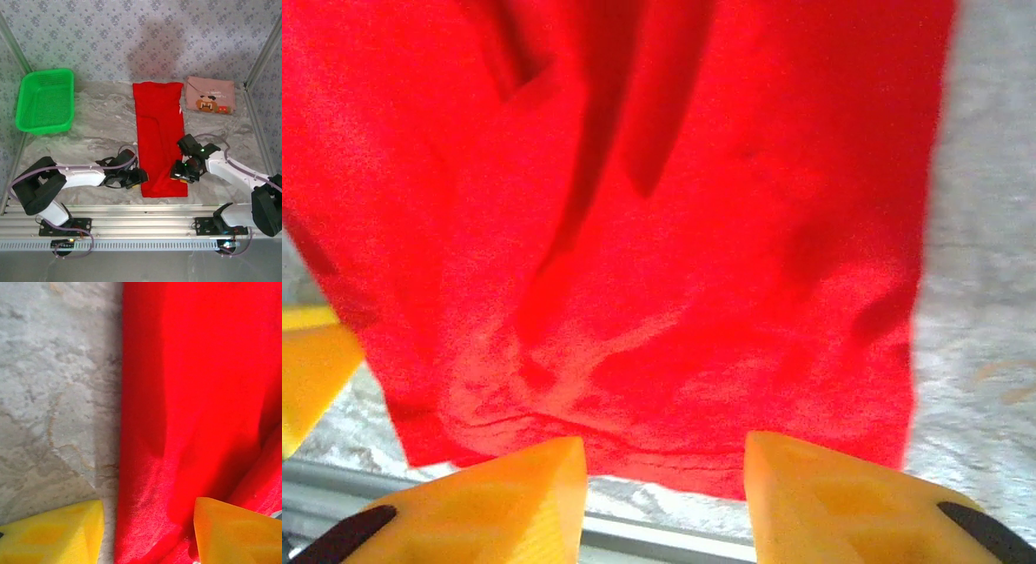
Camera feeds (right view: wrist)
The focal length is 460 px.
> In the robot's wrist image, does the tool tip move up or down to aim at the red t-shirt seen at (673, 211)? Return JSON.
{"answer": "up"}
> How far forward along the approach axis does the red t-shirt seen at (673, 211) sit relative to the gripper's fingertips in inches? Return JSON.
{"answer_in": 1.7}
